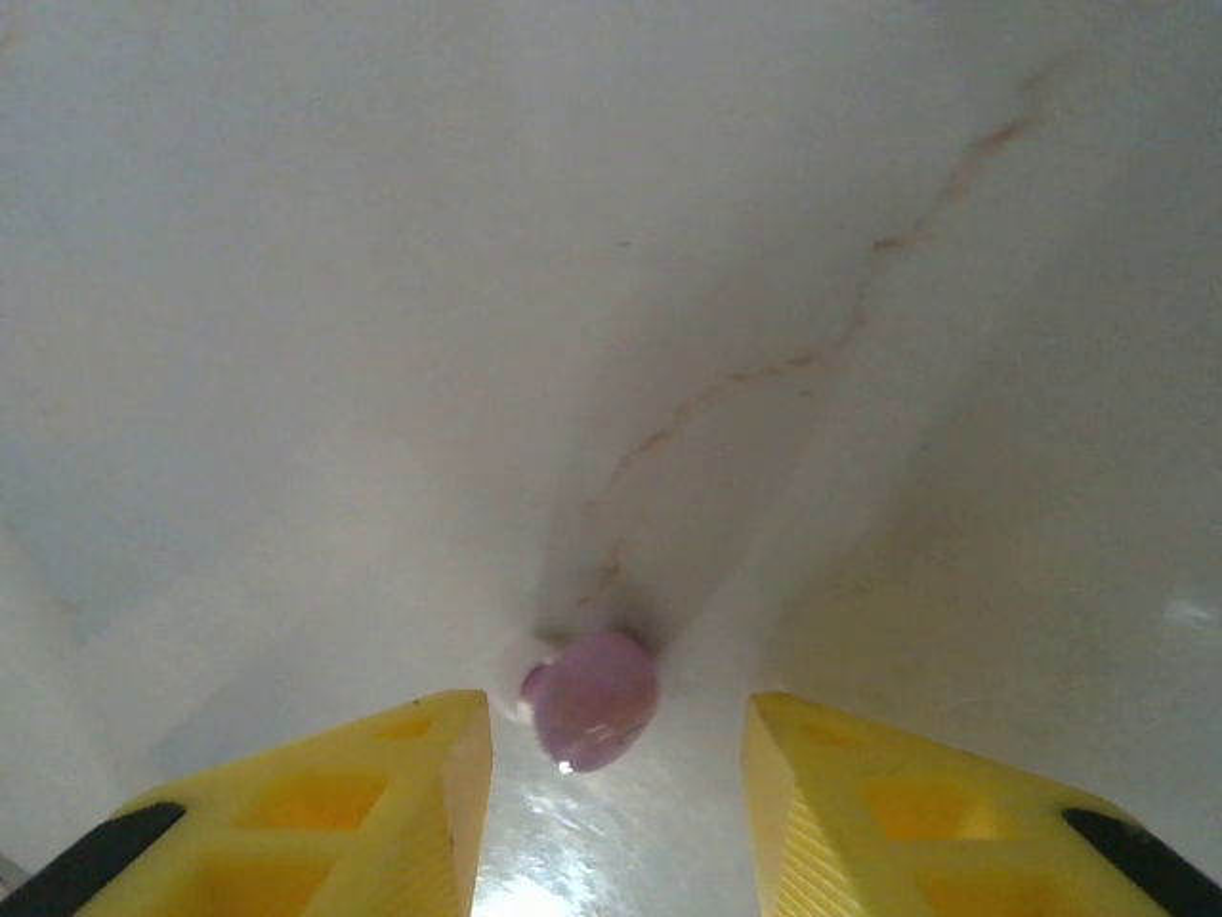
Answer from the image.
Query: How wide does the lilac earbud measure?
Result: 1.8 cm
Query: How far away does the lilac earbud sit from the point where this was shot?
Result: 9.4 cm
